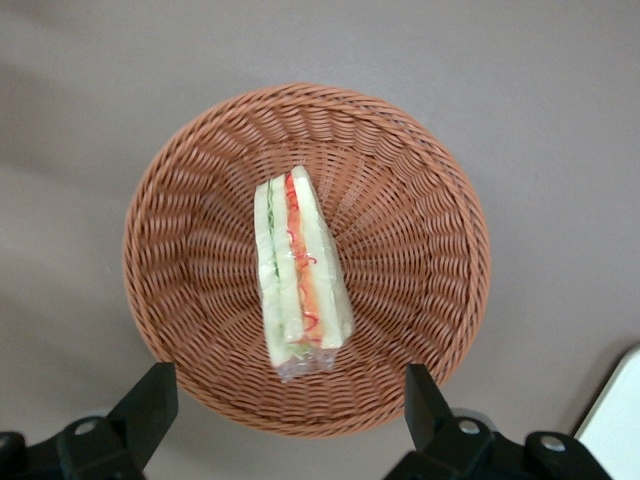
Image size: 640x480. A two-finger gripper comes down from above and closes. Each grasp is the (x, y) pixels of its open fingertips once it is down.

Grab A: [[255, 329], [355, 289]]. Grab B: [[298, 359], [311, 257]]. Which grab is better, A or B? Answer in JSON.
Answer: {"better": "A", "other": "slips"}

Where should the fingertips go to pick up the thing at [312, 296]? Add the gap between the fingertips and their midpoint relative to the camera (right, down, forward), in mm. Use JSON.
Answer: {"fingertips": [[250, 329], [361, 288]], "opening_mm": 83, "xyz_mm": [-12, 44, 264]}

